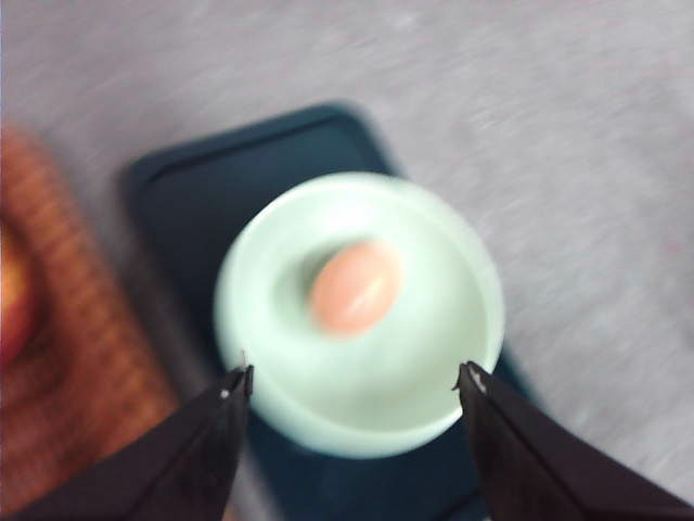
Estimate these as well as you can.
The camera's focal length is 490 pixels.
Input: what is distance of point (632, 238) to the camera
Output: 14.8 inches
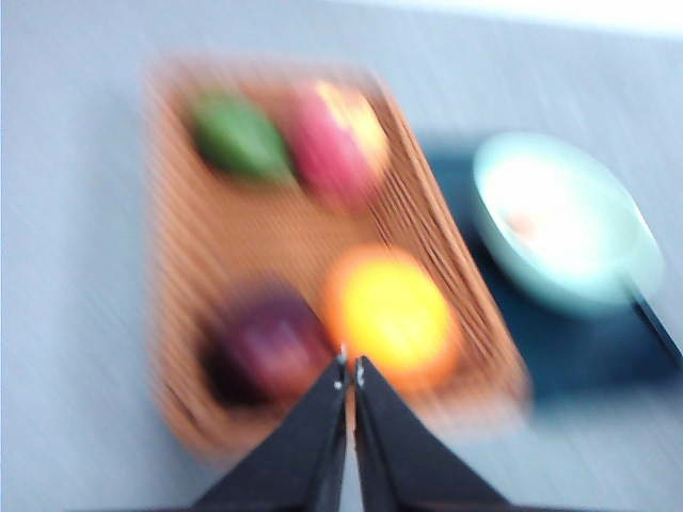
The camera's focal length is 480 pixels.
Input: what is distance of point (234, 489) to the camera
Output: 2.8 inches
